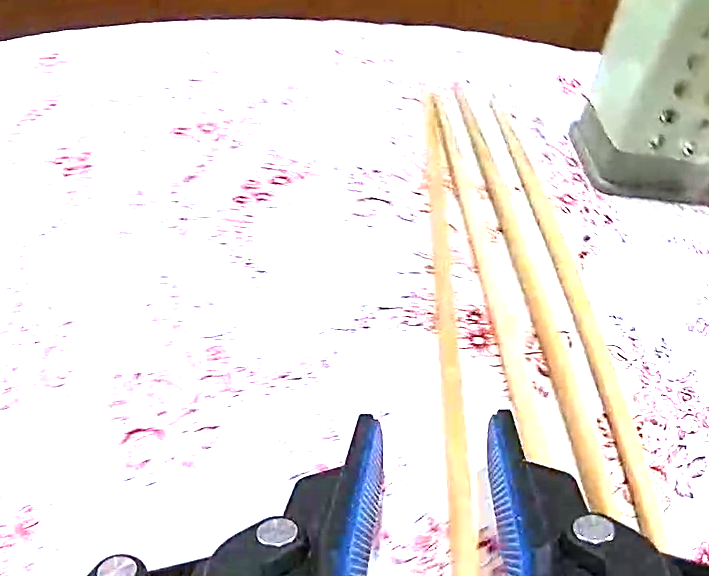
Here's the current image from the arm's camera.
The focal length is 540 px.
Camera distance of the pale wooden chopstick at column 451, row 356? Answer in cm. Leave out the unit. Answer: 15.9
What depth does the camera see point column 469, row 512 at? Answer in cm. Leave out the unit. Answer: 12.8
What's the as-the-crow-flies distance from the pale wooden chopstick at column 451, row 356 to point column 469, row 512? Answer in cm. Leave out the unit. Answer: 4.9
